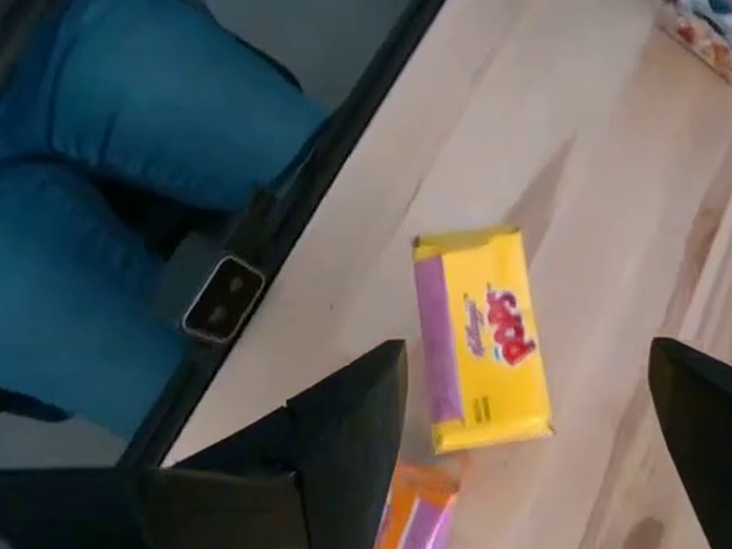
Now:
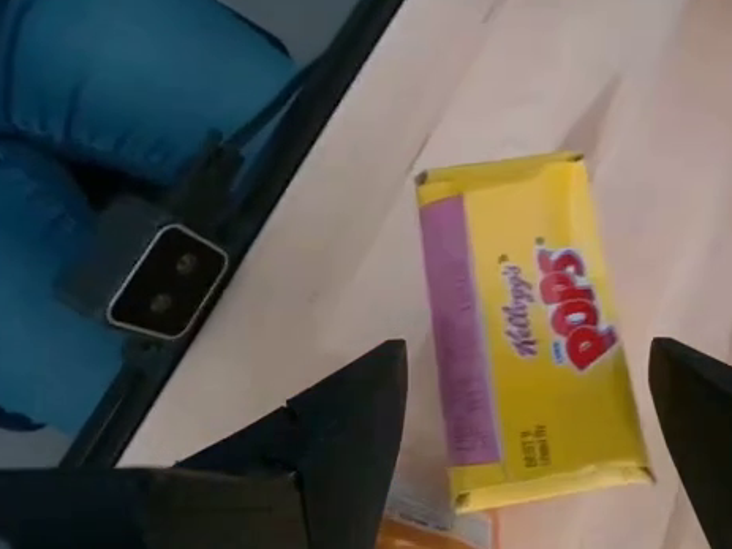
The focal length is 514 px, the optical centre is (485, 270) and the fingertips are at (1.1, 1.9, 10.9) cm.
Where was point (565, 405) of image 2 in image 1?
[500, 385]
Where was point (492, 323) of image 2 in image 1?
[458, 336]
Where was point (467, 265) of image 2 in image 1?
[443, 299]
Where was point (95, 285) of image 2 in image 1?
[173, 301]
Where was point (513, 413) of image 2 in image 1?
[469, 389]
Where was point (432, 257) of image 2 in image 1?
[422, 294]
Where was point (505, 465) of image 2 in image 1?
[464, 420]
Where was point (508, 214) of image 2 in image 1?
[469, 267]
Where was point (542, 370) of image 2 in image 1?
[487, 364]
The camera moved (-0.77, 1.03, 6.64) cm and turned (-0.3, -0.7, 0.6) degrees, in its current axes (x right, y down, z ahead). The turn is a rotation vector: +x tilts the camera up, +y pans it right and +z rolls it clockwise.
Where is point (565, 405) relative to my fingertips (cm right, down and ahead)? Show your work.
In image 1: (500, 385)
Lens distortion: small
Without the rotation = (500, 385) rotated by (0.3, 0.7, -0.6) degrees = (507, 382)
Shift in x = 507 − 565 = -58 px
Pixels from centre = 507 − 485 = 22 px
Depth = (focal length × move right − pixels from centre × move ahead) ÷ shift = (514 × (-0.77) − 22 × 6.64) ÷ (-58) = (-395.78 − 146.08) ÷ (-58) = -541.86 ÷ (-58) = 9.3 cm
Right of the camera = (x − centre x) × depth ÷ focal length = (565 − 485) × 9.3 ÷ 514 = 1.4 cm
Down from the camera = (y − centre y) × depth ÷ focal length = (405 − 270) × 9.3 ÷ 514 = 2.4 cm
Offset = (right, down, depth) − fingertips = (1.4, 2.4, 9.3) − (1.1, 1.9, 10.9) = (0.3, 0.5, -1.6) cm
Would closing now pinch that exact spot? yes
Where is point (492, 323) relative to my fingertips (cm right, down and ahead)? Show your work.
In image 1: (458, 336)
Lens distortion: small
Without the rotation = (458, 336) rotated by (0.3, 0.7, -0.6) degrees = (465, 333)
Shift in x = 465 − 492 = -27 px
Pixels from centre = 465 − 485 = -20 px
Depth = (focal length × move right − pixels from centre × move ahead) ÷ shift = (514 × (-0.77) − (-20) × 6.64) ÷ (-27) = (-395.78 − (-132.8)) ÷ (-27) = -262.98 ÷ (-27) = 9.7 cm
Right of the camera = (x − centre x) × depth ÷ focal length = (492 − 485) × 9.7 ÷ 514 = 0.1 cm
Down from the camera = (y − centre y) × depth ÷ focal length = (323 − 270) × 9.7 ÷ 514 = 1.0 cm
Offset = (right, down, depth) − fingertips = (0.1, 1.0, 9.7) − (1.1, 1.9, 10.9) = (-1.0, -0.9, -1.2) cm
Would closing now pinch that exact spot? maybe
